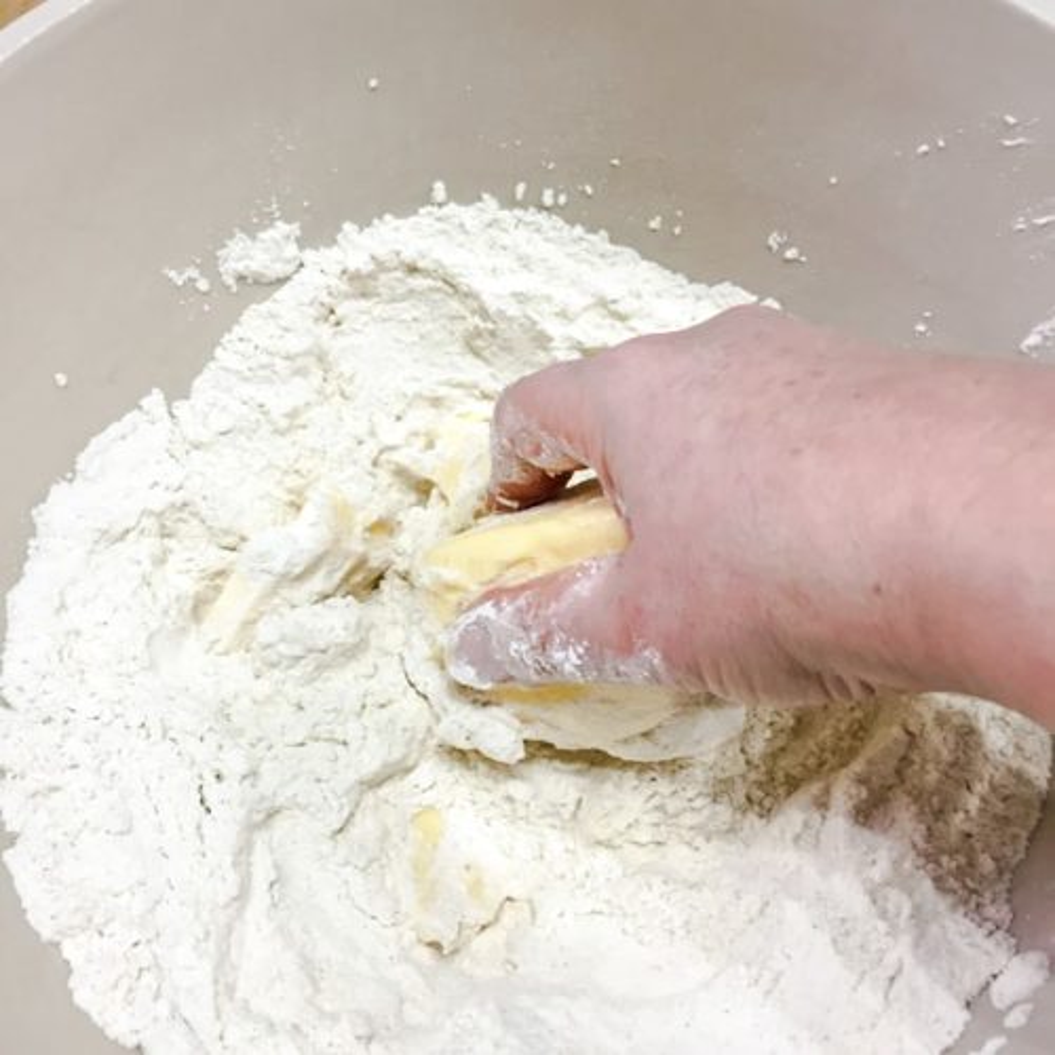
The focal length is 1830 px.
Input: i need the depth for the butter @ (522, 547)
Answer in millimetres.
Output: 489mm
